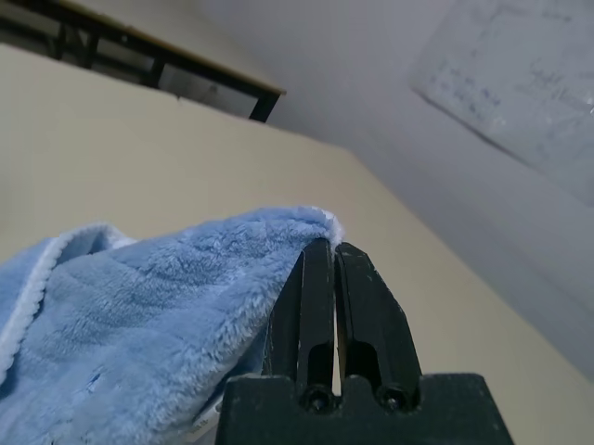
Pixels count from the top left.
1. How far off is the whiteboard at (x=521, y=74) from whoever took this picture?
Roughly 39.7 inches.
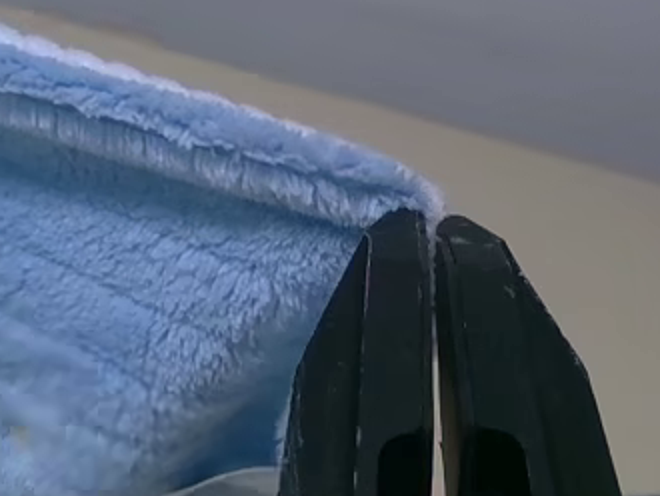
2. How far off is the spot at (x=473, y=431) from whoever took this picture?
Roughly 3.2 inches.
